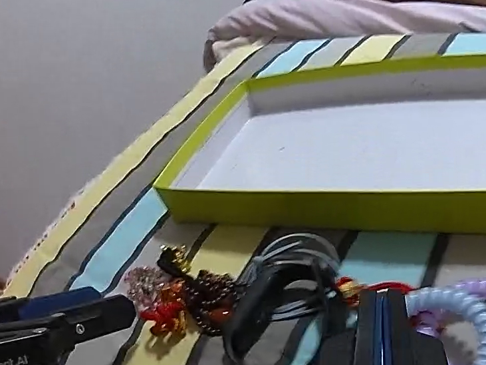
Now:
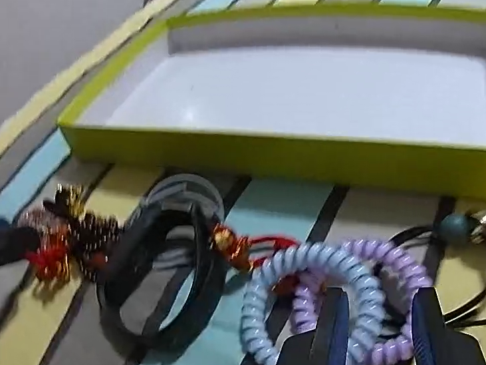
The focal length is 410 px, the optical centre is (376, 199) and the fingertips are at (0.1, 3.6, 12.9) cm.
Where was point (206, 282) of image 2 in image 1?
[330, 328]
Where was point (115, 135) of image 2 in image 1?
[212, 196]
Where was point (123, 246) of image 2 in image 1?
[247, 300]
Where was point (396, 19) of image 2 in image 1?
[464, 70]
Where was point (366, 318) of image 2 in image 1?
out of view
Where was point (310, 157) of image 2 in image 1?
[411, 209]
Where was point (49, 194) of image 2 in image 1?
[152, 254]
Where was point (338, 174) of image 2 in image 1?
[438, 224]
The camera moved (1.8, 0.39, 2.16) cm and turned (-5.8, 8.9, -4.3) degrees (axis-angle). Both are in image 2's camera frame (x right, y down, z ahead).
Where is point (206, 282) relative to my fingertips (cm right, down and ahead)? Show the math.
In image 1: (330, 328)
Lens distortion: too large to triangulate
Estimated depth ≈ 15.1 cm
Right of the camera ≈ -6.8 cm
Down from the camera ≈ 3.3 cm
Offset = (right, down, depth) - fingertips = (-6.8, 3.3, 15.1) - (0.1, 3.6, 12.9) = (-6.9, -0.3, 2.2) cm
Between the fingers? no
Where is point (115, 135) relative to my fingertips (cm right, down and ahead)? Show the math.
In image 1: (212, 196)
Lens distortion: too large to triangulate
Estimated depth ≈ 19.8 cm
Right of the camera ≈ -14.9 cm
Down from the camera ≈ -3.7 cm
Offset = (right, down, depth) - fingertips = (-14.9, -3.7, 19.8) - (0.1, 3.6, 12.9) = (-15.0, -7.3, 6.9) cm
Between the fingers? no
